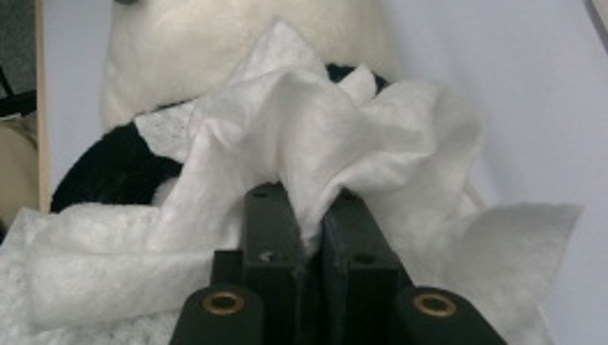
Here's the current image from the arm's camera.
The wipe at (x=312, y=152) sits 10.2 cm from the camera.
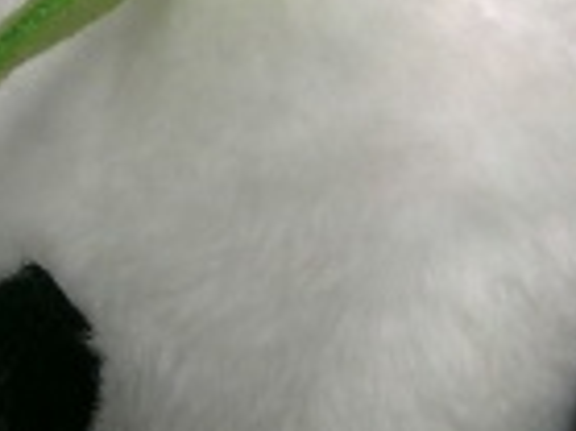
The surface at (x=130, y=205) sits 7.6 cm from the camera.
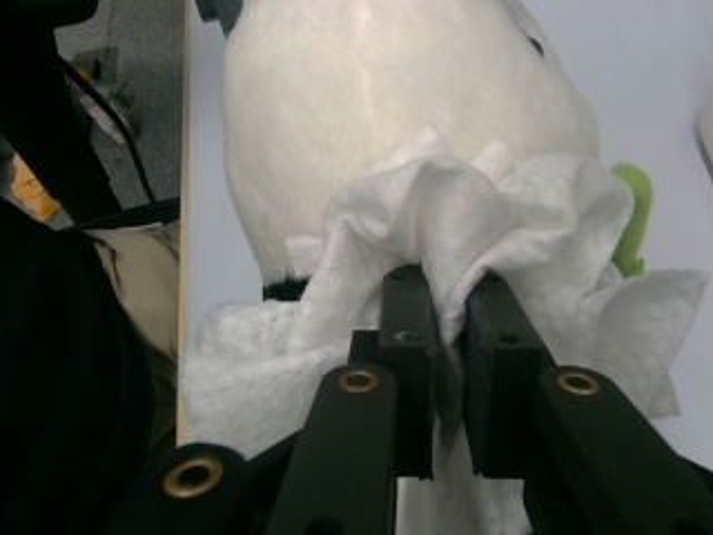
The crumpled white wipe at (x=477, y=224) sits 9.3 cm from the camera.
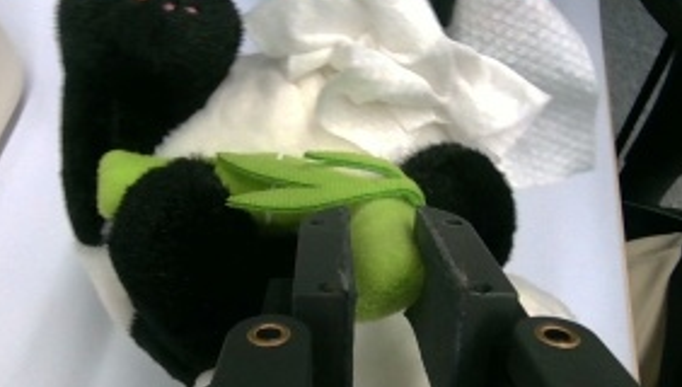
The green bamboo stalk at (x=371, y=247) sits 9.8 cm from the camera.
